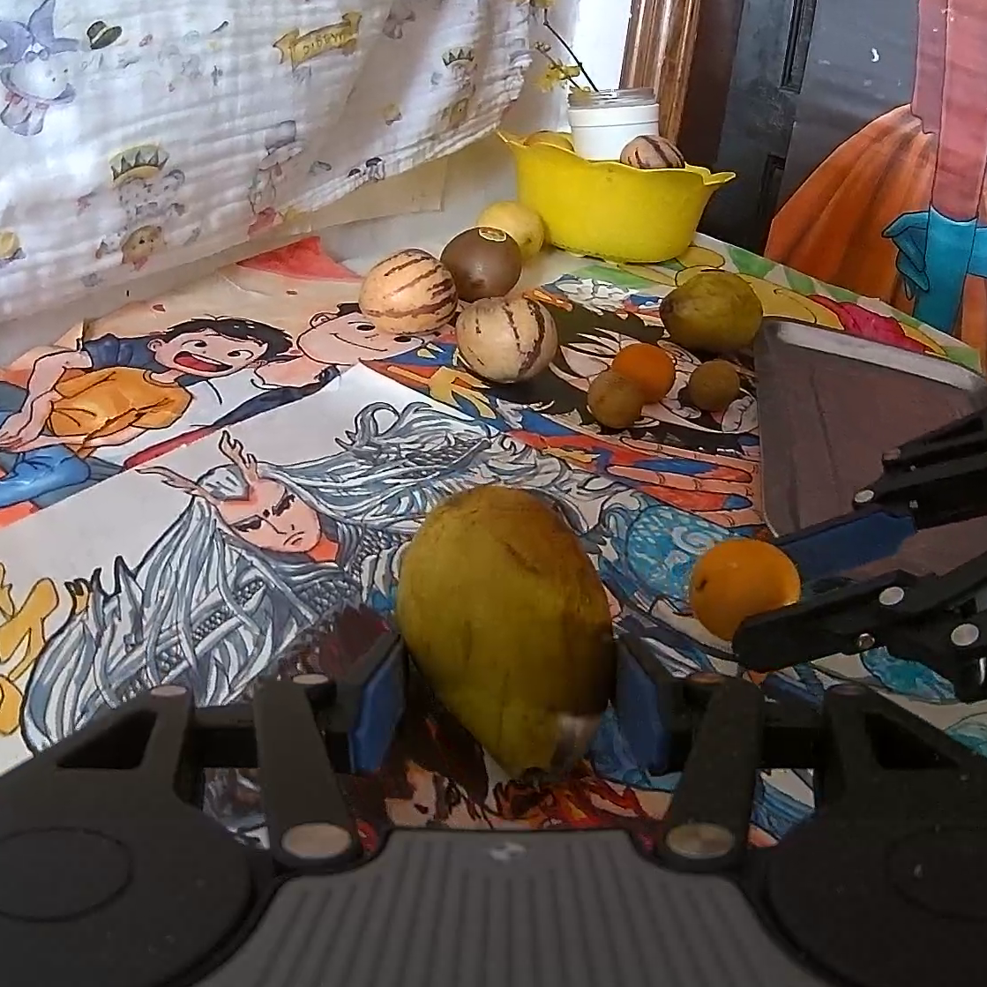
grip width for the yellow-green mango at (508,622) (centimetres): 5
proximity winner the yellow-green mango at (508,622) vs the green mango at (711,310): yellow-green mango
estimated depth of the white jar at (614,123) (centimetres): 48
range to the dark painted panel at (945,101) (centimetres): 60
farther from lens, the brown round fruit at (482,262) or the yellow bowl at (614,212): yellow bowl
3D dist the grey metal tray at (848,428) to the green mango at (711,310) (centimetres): 11
